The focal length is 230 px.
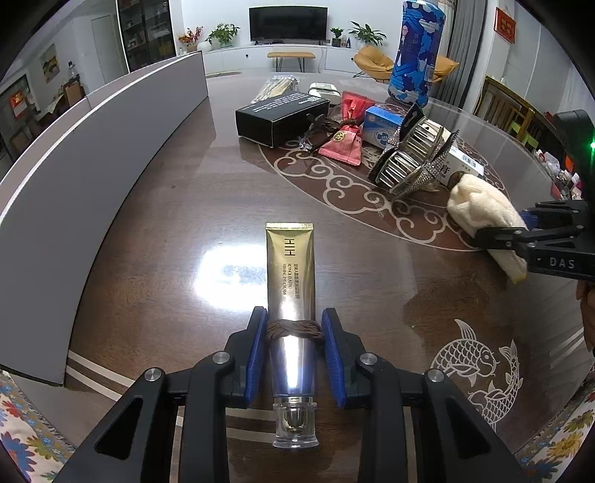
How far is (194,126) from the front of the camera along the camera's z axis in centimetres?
26.1

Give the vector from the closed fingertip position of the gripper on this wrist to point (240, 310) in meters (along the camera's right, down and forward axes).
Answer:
(-0.030, -0.003, 0.000)

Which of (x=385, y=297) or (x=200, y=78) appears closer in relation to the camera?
(x=385, y=297)

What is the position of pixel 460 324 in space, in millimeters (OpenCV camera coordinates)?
(117, 47, 122)

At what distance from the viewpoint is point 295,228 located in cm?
14.6

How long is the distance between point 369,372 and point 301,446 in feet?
0.17

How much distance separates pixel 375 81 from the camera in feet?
1.38

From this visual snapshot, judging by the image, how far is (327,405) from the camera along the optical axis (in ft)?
0.34

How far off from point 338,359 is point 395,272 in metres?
0.09

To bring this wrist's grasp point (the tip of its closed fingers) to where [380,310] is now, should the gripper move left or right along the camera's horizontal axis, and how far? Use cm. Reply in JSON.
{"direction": "right", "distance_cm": 5.5}

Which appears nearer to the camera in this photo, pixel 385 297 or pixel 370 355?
pixel 370 355

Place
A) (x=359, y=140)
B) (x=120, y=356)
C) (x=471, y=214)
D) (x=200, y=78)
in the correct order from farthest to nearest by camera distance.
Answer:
(x=200, y=78) → (x=359, y=140) → (x=471, y=214) → (x=120, y=356)

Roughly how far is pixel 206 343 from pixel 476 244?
0.755 ft

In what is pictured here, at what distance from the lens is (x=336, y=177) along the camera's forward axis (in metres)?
0.19

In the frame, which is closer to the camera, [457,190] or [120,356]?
[120,356]

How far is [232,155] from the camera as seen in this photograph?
0.21 meters

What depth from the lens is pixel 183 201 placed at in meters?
0.18

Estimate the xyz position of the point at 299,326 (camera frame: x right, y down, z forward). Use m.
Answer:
(0.004, 0.034, 0.108)

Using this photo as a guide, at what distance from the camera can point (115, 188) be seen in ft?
0.54

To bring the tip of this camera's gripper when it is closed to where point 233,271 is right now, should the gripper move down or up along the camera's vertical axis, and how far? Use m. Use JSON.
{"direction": "up", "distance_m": 0.026}

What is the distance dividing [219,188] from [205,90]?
300mm

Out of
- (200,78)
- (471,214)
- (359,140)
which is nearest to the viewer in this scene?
(471,214)

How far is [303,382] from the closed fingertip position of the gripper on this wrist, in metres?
0.04

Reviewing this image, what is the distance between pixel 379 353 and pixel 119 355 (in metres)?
0.16

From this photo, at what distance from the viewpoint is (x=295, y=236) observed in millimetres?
143

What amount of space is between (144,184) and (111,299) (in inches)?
4.98

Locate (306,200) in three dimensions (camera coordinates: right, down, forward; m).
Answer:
(0.012, -0.045, 0.178)
